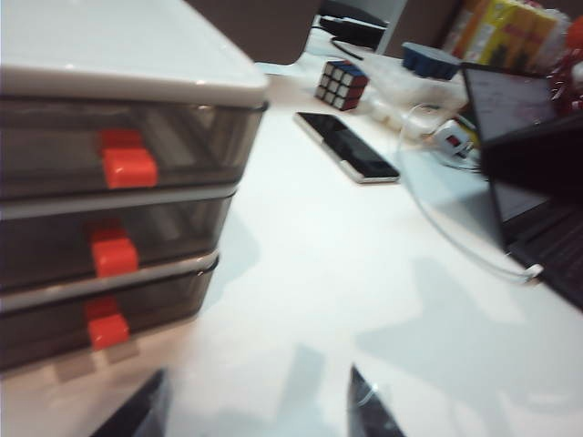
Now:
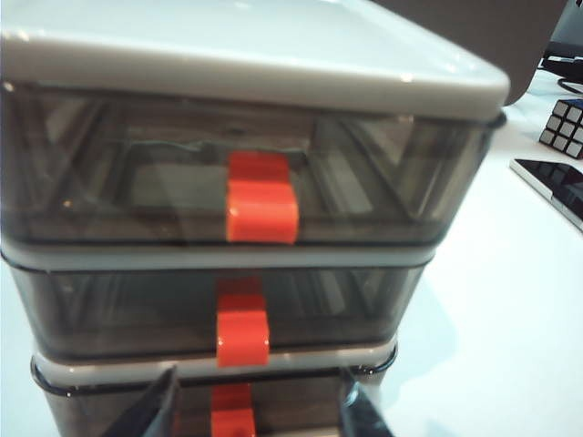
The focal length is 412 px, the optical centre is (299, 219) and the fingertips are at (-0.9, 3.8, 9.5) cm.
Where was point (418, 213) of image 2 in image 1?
[225, 162]
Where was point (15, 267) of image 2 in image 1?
out of view
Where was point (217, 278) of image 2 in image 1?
[84, 219]
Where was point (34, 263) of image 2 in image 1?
out of view
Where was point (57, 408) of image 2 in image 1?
out of view
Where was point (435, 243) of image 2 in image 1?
[238, 180]
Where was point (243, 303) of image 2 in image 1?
[111, 234]
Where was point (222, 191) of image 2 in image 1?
[95, 155]
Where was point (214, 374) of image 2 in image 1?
[91, 290]
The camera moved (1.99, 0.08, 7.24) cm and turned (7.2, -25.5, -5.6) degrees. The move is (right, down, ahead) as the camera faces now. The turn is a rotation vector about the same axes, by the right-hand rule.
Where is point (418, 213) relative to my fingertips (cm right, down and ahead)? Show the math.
In image 1: (225, 162)
Lens distortion: small
Without the rotation = (225, 162) rotated by (-7.2, 25.5, 5.6) degrees = (415, 216)
Disparity in x = 415 − 418 = -3 px, too small to triangulate
Depth by eye ≈ 12.6 cm
Right of the camera = (x − centre x) × depth ÷ focal length = (418 − 299) × 12.6 ÷ 412 = 3.6 cm
Down from the camera = (y − centre y) × depth ÷ focal length = (213 − 219) × 12.6 ÷ 412 = -0.2 cm
Offset = (right, down, depth) − fingertips = (3.6, -0.2, 12.6) − (-0.9, 3.8, 9.5) = (4.5, -4.0, 3.1) cm
Would closing now pinch that exact spot? no
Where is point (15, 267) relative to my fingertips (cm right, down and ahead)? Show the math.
In image 1: out of view, so can't triangulate
Depth by eye ≈ 11.2 cm
Right of the camera = (x − centre x) × depth ÷ focal length = (15 − 299) × 11.2 ÷ 412 = -7.7 cm
Down from the camera = (y − centre y) × depth ÷ focal length = (267 − 219) × 11.2 ÷ 412 = 1.3 cm
Offset = (right, down, depth) − fingertips = (-7.7, 1.3, 11.2) − (-0.9, 3.8, 9.5) = (-6.8, -2.5, 1.7) cm
Would closing now pinch that exact spot? no
